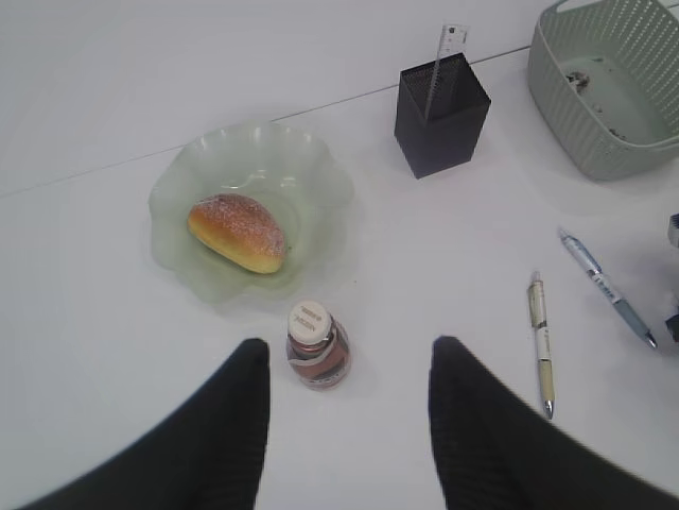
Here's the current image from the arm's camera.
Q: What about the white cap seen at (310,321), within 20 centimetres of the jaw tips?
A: No.
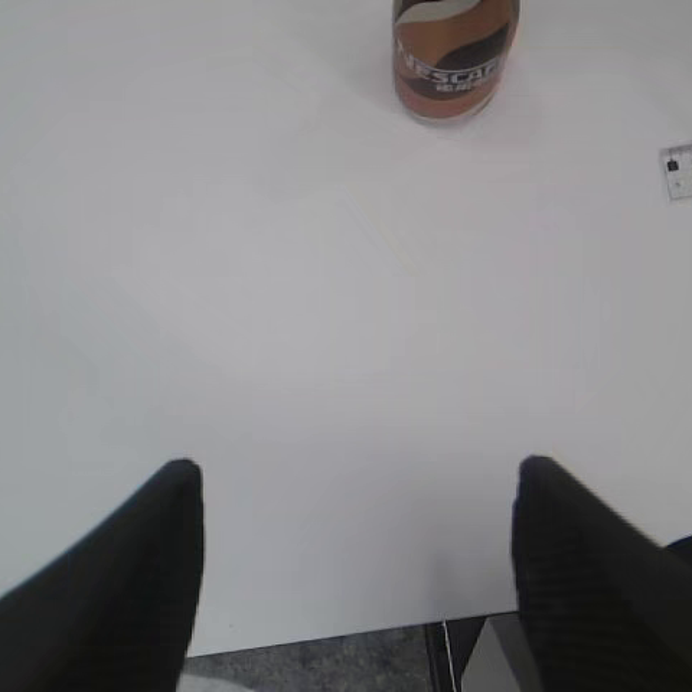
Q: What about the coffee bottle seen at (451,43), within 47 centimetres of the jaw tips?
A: Yes.
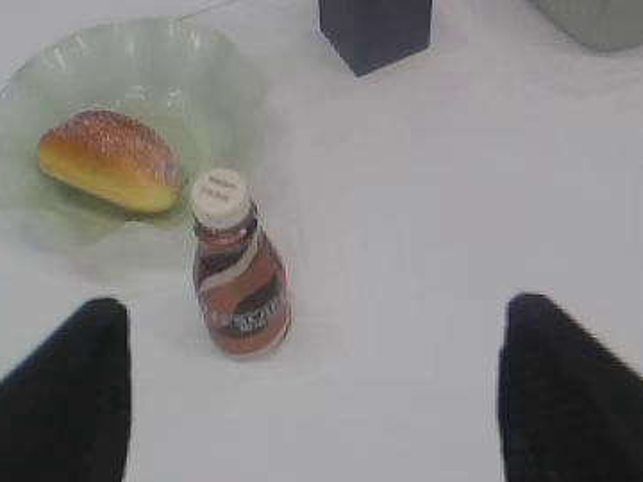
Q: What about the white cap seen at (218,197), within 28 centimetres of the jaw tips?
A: No.
